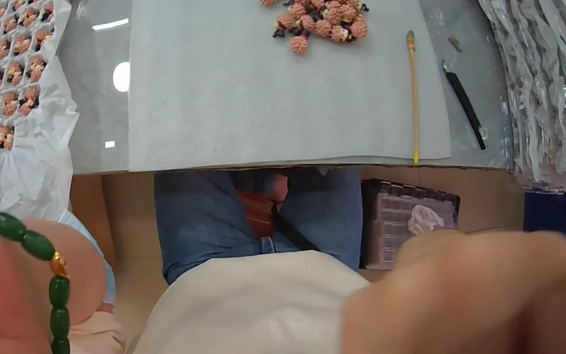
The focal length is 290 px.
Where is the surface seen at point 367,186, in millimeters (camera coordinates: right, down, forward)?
(318, 33, 1042)

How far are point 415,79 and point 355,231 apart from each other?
0.288 m

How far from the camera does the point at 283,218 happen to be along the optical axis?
0.511m

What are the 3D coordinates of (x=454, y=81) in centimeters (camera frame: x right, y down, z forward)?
(24.8, -13.8, 34.1)

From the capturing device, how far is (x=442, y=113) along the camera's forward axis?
33.8 centimetres

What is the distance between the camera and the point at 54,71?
0.781 feet

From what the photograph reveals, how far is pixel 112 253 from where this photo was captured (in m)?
0.940

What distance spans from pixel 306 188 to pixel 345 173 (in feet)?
0.261

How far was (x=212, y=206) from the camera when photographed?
47.4 centimetres

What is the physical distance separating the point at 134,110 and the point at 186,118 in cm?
6.4

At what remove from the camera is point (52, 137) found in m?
0.247

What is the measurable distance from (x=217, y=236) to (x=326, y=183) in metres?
0.219

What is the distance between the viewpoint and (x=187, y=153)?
29.6cm

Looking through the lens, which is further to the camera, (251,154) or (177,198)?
(177,198)

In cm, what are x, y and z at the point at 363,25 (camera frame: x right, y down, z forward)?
(10.0, -17.9, 29.7)

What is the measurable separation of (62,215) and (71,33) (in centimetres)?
26.3

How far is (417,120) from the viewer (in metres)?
0.326

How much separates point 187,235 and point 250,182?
0.277 metres

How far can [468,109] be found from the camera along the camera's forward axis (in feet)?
1.133
